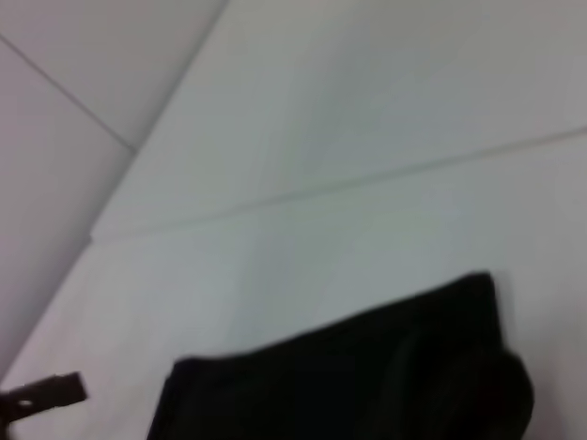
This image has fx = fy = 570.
Check: the surface at [86, 385] nearer than 120 cm to camera?
Answer: Yep
Compute the norm of the vector from the surface at [462, 50] to the surface at [210, 132].
Answer: 35.6 cm
Range to the surface at [429, 226]?
Answer: 38.2 cm
Which lies at the greater depth: the surface at [534, 351] or the surface at [462, 50]?
Answer: The surface at [462, 50]
I want to know how far the surface at [321, 395] is from the camera.
Answer: 34.6 cm
